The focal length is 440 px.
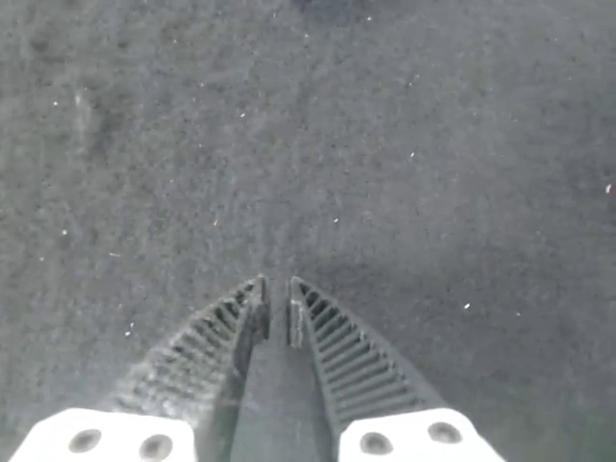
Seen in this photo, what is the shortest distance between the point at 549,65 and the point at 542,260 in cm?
5.9

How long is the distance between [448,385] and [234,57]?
12.1 centimetres

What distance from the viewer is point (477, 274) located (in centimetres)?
13.4

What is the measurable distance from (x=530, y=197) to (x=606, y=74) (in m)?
0.045

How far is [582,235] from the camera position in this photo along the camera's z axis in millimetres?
130

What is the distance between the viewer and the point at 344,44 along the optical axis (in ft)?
0.460

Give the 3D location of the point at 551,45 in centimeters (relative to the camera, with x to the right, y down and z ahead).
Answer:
(7.6, -5.5, 13.4)

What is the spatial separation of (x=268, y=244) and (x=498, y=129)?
80 millimetres

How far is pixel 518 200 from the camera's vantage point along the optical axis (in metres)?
0.134

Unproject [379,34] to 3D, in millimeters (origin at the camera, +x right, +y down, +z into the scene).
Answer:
(24, -61, 140)

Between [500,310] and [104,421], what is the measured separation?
109 mm

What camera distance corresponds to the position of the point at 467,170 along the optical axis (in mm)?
136

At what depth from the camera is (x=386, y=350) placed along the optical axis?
0.095m

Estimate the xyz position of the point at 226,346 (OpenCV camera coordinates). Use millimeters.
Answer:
(-17, 27, 96)

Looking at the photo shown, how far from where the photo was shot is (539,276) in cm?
13.1

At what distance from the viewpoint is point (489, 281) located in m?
0.133

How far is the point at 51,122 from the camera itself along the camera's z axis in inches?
5.60

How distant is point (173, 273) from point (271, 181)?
0.043 meters
